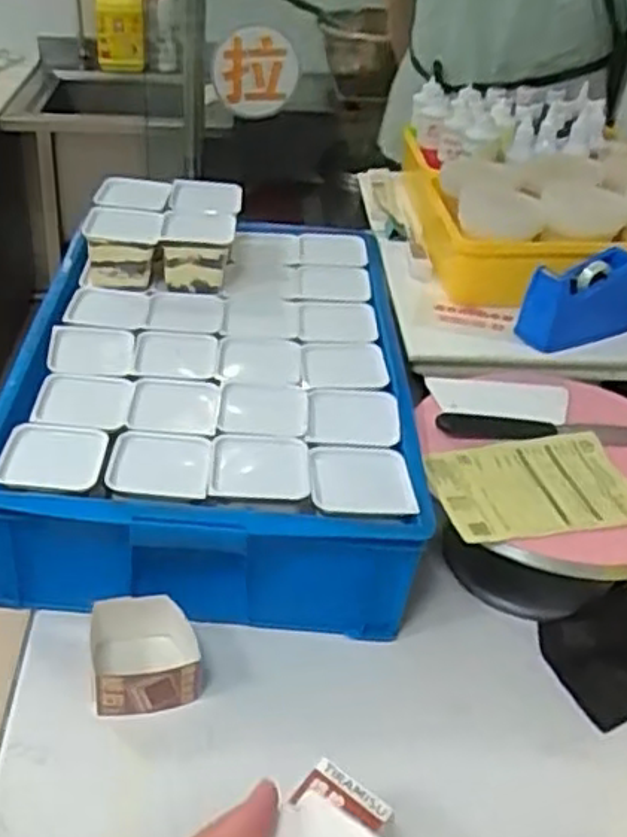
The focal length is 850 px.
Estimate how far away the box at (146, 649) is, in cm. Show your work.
Edges: (146, 596), (146, 714)
Real span ≈ 11.0 cm
Span in pixels = 714 - 596 = 118 px
Distance from the camera = focal length · real span / span in pixels = 850 · 11.0 / 118 = 79.2 cm
